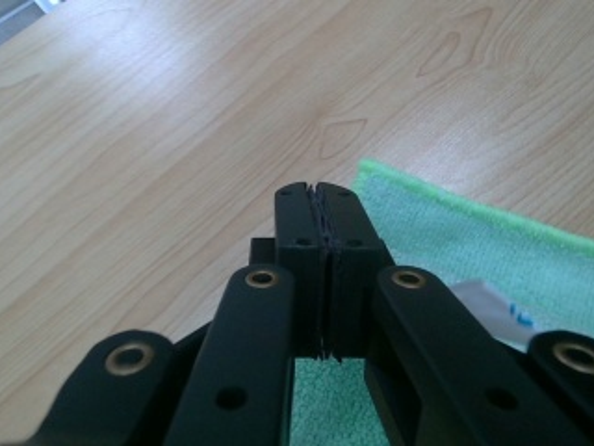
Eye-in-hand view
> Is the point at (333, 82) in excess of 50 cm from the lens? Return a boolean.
false
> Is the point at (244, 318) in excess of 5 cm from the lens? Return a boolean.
true
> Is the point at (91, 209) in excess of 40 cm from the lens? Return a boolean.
false
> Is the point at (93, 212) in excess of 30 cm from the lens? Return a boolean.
false
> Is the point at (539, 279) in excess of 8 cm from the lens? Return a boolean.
true
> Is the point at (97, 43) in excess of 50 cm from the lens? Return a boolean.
false
